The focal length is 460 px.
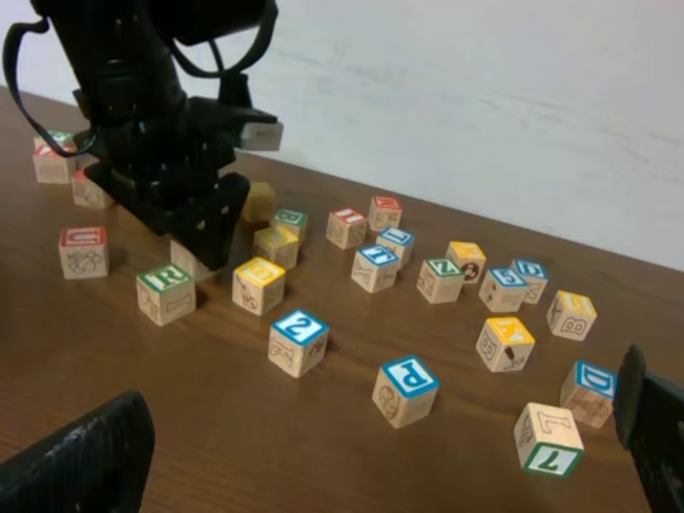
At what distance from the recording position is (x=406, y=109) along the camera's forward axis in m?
0.57

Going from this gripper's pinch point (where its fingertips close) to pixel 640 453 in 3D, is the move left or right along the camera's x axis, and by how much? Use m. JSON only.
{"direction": "right", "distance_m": 0.051}

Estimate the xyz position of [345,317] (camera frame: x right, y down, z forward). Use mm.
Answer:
(4, 50, 387)

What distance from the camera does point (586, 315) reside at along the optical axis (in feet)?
1.28

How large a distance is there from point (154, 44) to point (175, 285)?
0.16 metres

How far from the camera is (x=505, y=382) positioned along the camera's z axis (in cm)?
34.8

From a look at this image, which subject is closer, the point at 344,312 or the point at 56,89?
the point at 344,312

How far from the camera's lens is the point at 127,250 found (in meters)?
0.42

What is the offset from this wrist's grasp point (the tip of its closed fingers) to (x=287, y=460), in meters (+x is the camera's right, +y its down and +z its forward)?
(-0.038, 0.084, 0.175)

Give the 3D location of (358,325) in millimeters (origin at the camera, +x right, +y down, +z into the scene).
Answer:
(14, 57, 381)

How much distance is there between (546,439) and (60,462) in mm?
269

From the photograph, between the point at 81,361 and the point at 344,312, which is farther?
the point at 344,312

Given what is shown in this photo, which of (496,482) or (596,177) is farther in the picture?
(596,177)

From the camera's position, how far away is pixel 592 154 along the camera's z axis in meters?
0.53

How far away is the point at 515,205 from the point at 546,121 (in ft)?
0.36

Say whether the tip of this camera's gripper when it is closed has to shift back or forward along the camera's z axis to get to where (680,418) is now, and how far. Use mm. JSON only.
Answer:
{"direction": "back", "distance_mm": 22}

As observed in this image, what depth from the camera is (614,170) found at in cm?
52.5

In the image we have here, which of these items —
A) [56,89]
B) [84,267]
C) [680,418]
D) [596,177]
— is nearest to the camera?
[680,418]

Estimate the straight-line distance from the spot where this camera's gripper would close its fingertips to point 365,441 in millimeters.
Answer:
209

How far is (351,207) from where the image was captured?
562mm

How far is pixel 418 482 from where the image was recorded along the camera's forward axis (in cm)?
26.9

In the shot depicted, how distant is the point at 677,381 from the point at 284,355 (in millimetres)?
338

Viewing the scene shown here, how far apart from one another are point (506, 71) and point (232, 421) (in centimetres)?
46.1

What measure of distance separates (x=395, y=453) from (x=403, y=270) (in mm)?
211

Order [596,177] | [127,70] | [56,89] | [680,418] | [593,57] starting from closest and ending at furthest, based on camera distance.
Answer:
1. [680,418]
2. [127,70]
3. [593,57]
4. [596,177]
5. [56,89]

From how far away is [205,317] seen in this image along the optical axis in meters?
0.36

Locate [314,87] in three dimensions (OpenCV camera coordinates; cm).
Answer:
(-3.4, -21.4, 58.9)
